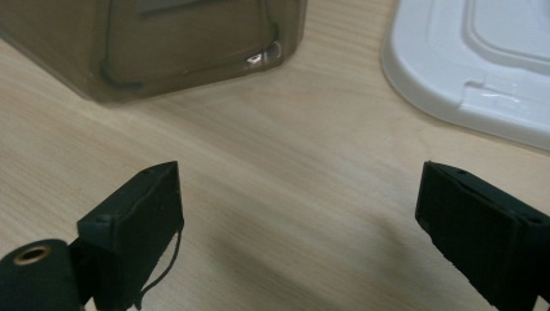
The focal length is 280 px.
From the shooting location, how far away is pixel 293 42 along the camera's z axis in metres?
0.16

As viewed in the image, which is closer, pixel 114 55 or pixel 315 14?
pixel 114 55

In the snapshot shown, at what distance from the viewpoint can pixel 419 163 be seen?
4.83 inches

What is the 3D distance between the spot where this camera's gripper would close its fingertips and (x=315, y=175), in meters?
0.01

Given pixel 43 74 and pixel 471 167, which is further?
pixel 43 74

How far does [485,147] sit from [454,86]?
30 millimetres

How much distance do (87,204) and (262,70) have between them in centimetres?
10.8

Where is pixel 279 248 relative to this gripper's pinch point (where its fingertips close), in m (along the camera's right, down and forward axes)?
(-0.007, 0.030, -0.001)

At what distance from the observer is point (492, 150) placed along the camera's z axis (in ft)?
0.40

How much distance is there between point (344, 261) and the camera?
107mm

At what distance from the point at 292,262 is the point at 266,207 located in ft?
0.08

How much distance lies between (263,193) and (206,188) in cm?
2.6

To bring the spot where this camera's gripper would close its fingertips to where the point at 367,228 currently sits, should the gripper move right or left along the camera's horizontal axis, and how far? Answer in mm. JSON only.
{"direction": "right", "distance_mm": 28}

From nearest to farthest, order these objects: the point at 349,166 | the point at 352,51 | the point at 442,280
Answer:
the point at 442,280 → the point at 349,166 → the point at 352,51

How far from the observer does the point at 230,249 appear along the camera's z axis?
113mm

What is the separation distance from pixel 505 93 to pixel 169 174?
0.14 m

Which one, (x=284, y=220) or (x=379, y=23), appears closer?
(x=284, y=220)

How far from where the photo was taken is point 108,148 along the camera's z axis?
14.0 centimetres

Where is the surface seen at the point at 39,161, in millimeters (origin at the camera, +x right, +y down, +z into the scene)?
(-118, 3, 140)

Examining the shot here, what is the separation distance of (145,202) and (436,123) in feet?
0.42

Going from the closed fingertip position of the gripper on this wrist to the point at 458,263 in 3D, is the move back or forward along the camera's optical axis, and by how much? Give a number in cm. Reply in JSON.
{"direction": "back", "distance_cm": 3.8}

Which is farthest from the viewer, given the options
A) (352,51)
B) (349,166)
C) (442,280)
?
(352,51)

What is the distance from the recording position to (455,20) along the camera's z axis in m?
0.15

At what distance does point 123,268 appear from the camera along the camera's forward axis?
0.198ft

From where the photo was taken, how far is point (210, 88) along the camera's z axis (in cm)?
15.2

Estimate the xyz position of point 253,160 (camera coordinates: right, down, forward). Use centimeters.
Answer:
(-1.0, 0.2, 13.0)

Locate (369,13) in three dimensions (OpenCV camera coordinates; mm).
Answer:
(57, -85, 168)
